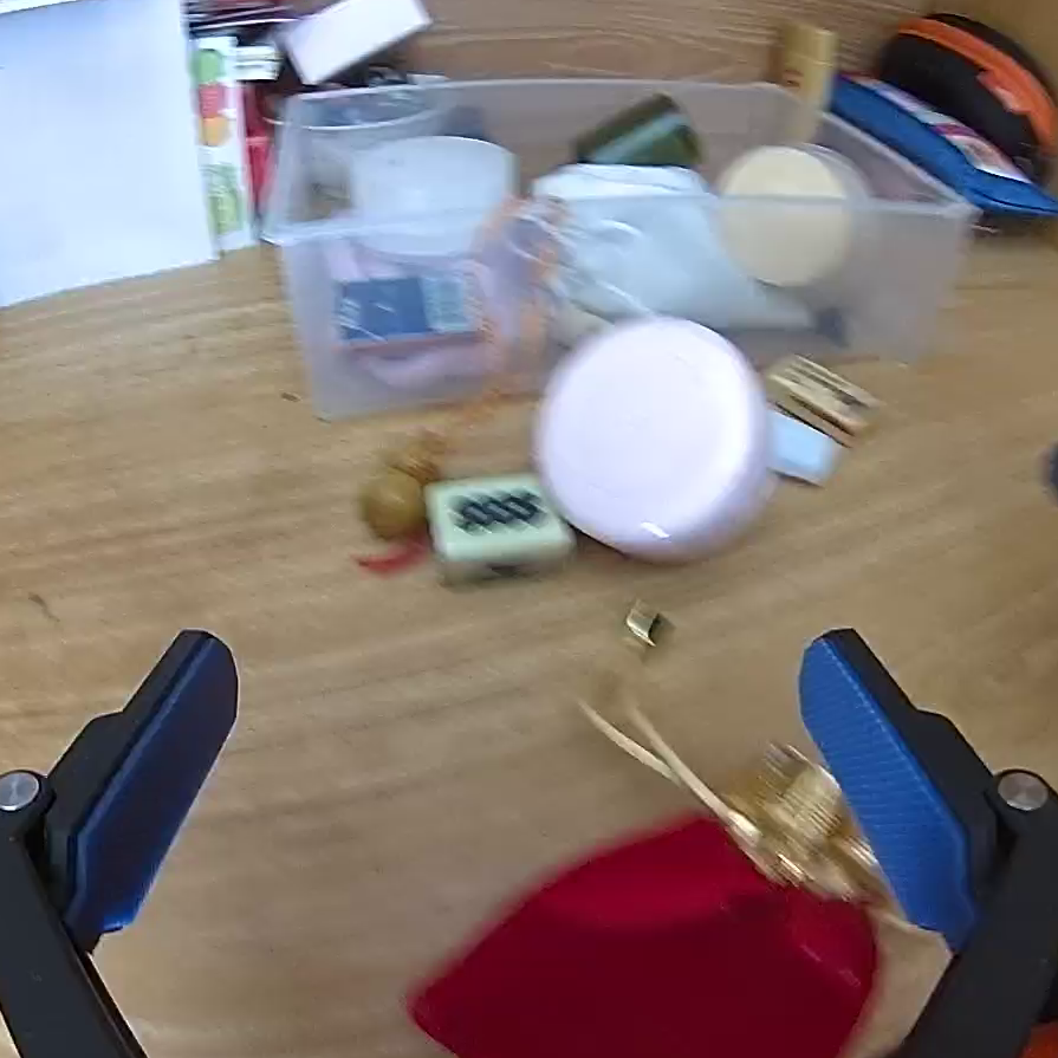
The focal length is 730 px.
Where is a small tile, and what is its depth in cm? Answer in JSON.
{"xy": [500, 515], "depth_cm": 19.1}
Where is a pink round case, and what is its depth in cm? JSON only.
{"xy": [651, 436], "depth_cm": 17.6}
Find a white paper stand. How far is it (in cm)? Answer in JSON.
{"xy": [49, 123], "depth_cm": 25.7}
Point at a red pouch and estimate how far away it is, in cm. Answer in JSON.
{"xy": [663, 974], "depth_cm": 10.6}
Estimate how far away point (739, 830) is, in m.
0.119
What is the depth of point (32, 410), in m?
0.239
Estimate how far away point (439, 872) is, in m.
0.133
